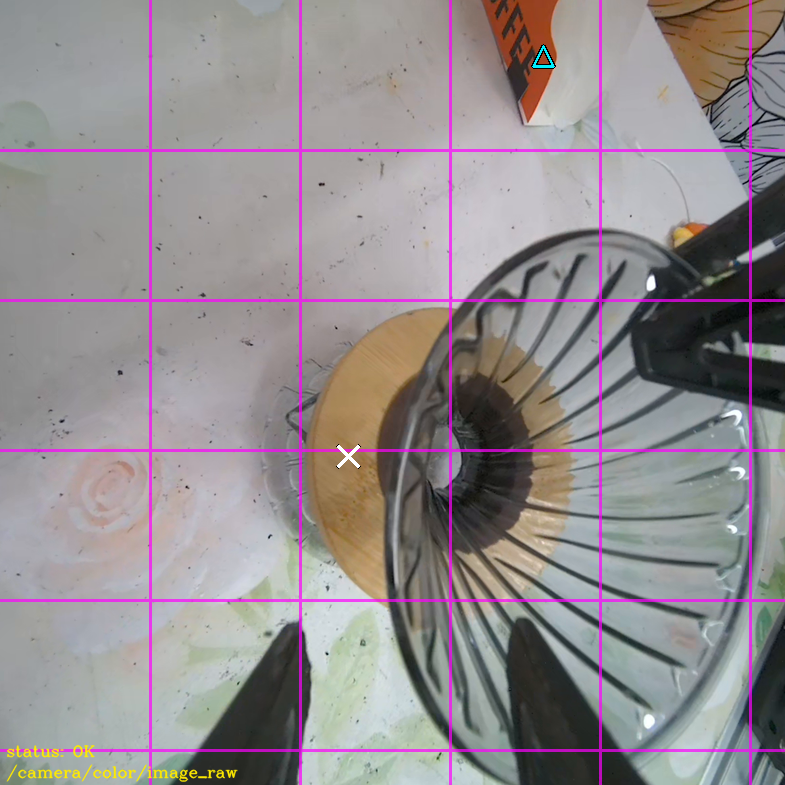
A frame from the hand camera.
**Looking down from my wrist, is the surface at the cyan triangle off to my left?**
no

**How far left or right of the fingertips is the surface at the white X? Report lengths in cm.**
1.7 cm left

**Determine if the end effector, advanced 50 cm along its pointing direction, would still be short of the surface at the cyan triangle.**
no

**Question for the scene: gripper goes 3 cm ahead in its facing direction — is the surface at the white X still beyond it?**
yes

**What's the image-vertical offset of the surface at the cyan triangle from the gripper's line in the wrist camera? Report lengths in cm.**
13.8 cm up

